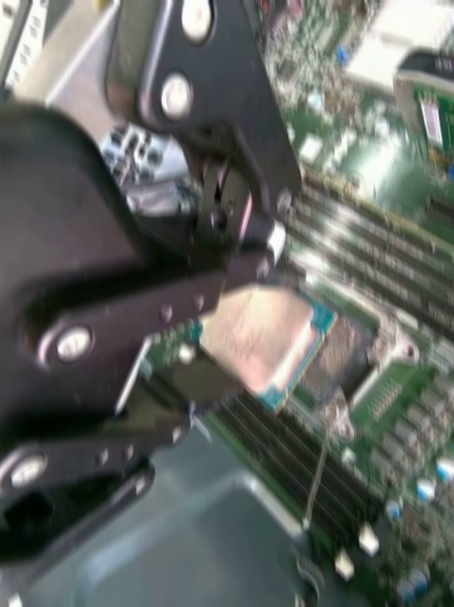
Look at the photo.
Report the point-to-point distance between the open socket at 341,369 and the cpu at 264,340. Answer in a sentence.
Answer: Between the open socket at 341,369 and the cpu at 264,340, the distance is 85 mm.
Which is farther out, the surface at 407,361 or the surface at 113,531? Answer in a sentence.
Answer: Seen from the camera, of the surface at 407,361 and the surface at 113,531 the further one is the surface at 407,361.
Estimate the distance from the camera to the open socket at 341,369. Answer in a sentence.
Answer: The distance from the camera to the open socket at 341,369 is 210 mm.
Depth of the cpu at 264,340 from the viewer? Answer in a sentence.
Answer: The z-distance from the camera to the cpu at 264,340 is 145 mm.
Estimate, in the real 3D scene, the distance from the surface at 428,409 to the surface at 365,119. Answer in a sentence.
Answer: Taking depth into account, the surface at 428,409 and the surface at 365,119 are 161 mm apart.
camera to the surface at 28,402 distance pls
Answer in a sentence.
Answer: As far as I can tell, the surface at 28,402 is 68 mm from the camera.
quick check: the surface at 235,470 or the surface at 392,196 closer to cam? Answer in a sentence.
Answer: For the surface at 235,470 versus the surface at 392,196, closer to the camera is the surface at 392,196.
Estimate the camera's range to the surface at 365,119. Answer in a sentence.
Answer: In camera coordinates, the surface at 365,119 has a depth of 212 mm.
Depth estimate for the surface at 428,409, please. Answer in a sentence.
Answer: The surface at 428,409 appears at a camera distance of 185 mm.
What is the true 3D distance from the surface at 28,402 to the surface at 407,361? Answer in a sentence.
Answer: The distance from the surface at 28,402 to the surface at 407,361 is 179 mm.
